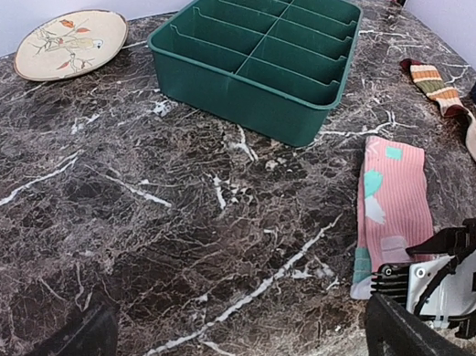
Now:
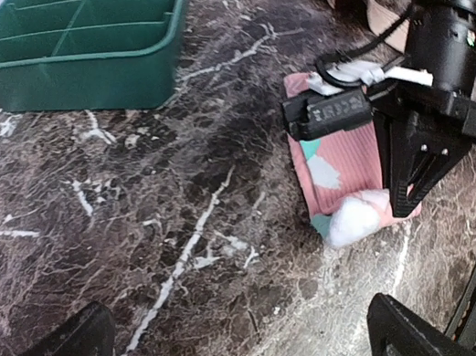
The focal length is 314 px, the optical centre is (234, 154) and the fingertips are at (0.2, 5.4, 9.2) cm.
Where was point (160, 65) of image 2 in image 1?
[318, 120]
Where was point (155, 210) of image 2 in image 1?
[276, 224]
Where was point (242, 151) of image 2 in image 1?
[350, 205]
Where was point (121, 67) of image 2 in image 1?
[289, 108]
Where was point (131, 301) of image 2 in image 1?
[234, 284]
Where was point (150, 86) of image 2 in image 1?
[300, 130]
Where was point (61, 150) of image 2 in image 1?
[209, 148]
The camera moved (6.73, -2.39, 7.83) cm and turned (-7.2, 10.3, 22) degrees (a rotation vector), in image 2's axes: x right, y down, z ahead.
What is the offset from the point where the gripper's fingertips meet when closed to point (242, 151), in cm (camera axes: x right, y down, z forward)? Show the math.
In image 1: (350, 205)
Lens distortion: too large to triangulate
Estimated depth ≈ 28.2 cm
Right of the camera = (x - centre x) * depth / focal length = (242 - 234) * 28.2 / 314 = 0.7 cm
Down from the camera = (y - centre y) * depth / focal length = (151 - 154) * 28.2 / 314 = -0.3 cm
Offset = (right, down, depth) - fingertips = (0.7, -0.3, 28.2) - (0.2, 5.4, 9.2) = (0.5, -5.7, 19.0) cm
Between the fingers? no
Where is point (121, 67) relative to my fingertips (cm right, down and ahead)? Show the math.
In image 1: (289, 108)
Lens distortion: too large to triangulate
Estimated depth ≈ 23.9 cm
Right of the camera ≈ -9.3 cm
Down from the camera ≈ -7.2 cm
Offset = (right, down, depth) - fingertips = (-9.3, -7.2, 23.9) - (0.2, 5.4, 9.2) = (-9.5, -12.6, 14.7) cm
Between the fingers? no
